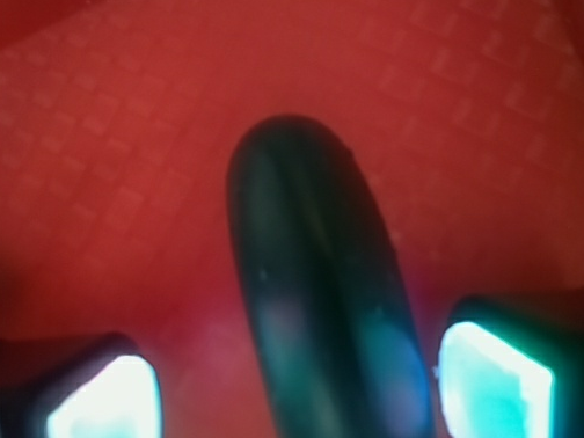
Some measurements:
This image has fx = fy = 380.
How far is point 471,263 from me, looking through this camera (cm)? I'd say 7.6 centimetres.
Please report the distance between the lens and point 537,274. I need it in cm. The depth is 7.4 centimetres.
So how far is point 537,274 from point 14,195 (cm)? 12.0 centimetres or so.
At what distance from the camera does point 123,301 appear (cm)? 8.4 centimetres.
Let me check the distance from point 342,125 to point 366,93. I need it in cm. 0.9 centimetres or so.
